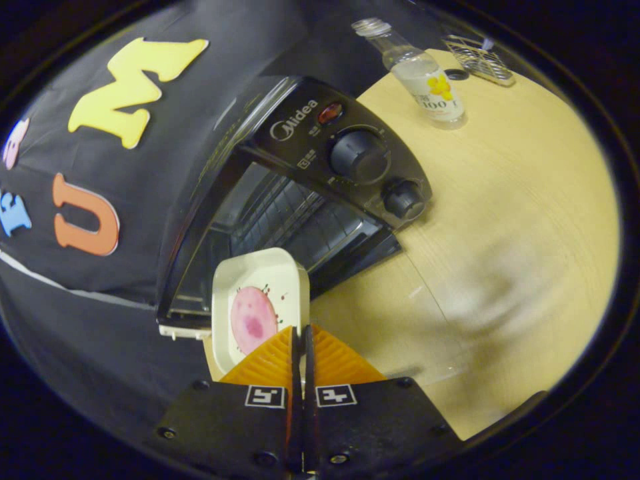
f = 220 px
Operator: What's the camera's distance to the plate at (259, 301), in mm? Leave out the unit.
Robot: 186
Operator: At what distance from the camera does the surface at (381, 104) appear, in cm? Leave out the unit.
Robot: 31.2
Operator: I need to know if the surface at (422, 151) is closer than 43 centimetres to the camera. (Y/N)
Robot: Y
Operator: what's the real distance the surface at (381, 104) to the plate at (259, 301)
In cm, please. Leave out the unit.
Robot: 41.4
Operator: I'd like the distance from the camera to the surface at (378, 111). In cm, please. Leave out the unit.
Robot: 31.3
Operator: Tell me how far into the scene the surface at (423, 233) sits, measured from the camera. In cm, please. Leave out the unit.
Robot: 21.9
